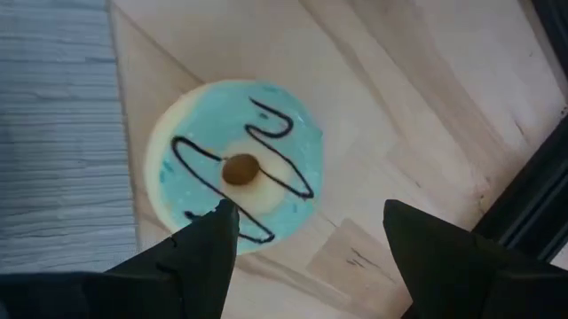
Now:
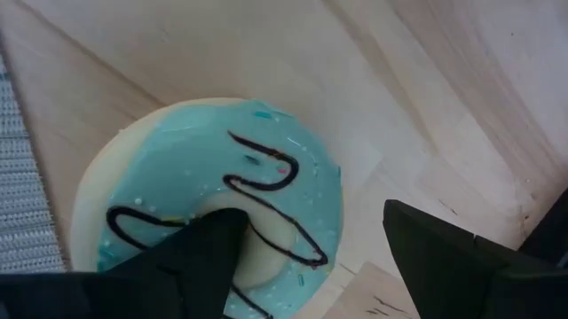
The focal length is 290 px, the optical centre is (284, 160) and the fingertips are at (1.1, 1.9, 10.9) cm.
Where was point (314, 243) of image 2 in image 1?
[304, 180]
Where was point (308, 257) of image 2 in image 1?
[300, 191]
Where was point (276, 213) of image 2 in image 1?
[278, 155]
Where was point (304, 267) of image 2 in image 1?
[297, 198]
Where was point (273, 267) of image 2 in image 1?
[276, 197]
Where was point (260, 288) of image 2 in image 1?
[266, 214]
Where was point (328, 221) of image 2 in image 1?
[313, 164]
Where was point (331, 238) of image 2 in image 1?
[316, 178]
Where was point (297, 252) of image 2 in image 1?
[292, 185]
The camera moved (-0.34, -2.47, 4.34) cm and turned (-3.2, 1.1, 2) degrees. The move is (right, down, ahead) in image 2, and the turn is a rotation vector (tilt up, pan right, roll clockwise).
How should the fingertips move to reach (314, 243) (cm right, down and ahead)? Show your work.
In image 1: (304, 180)
Lens distortion: small
With the camera's turn undone = (304, 180) rotated by (3.2, -1.1, -2) degrees = (299, 163)
Shift in y = 163 - 243 = -80 px
Pixels from centre = 163 - 160 = 3 px
Depth = (focal length * move down - pixels from centre * move ahead) / shift = (290 * (-2.47) - 3 * 4.34) / (-80) = (-716.3 - 13.02) / (-80) = -729.32 / (-80) = 9.1 cm
Right of the camera = (x - centre x) * depth / focal length = (314 - 284) * 9.1 / 290 = 0.9 cm
Down from the camera = (y - centre y) * depth / focal length = (243 - 160) * 9.1 / 290 = 2.6 cm
Offset = (right, down, depth) - fingertips = (0.9, 2.6, 9.1) - (1.1, 1.9, 10.9) = (-0.2, 0.7, -1.8) cm
Would closing now pinch that exact spot? yes
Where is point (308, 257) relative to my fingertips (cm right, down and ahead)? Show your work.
In image 1: (300, 191)
Lens distortion: small
With the camera's turn undone = (300, 191) rotated by (3.2, -1.1, -2) degrees = (295, 174)
Shift in y = 174 - 257 = -83 px
Pixels from centre = 174 - 160 = 14 px
Depth = (focal length * move down - pixels from centre * move ahead) / shift = (290 * (-2.47) - 14 * 4.34) / (-83) = (-716.3 - 60.76) / (-83) = -777.06 / (-83) = 9.4 cm
Right of the camera = (x - centre x) * depth / focal length = (308 - 284) * 9.4 / 290 = 0.8 cm
Down from the camera = (y - centre y) * depth / focal length = (257 - 160) * 9.4 / 290 = 3.1 cm
Offset = (right, down, depth) - fingertips = (0.8, 3.1, 9.4) - (1.1, 1.9, 10.9) = (-0.3, 1.2, -1.5) cm
Would closing now pinch that exact spot? yes
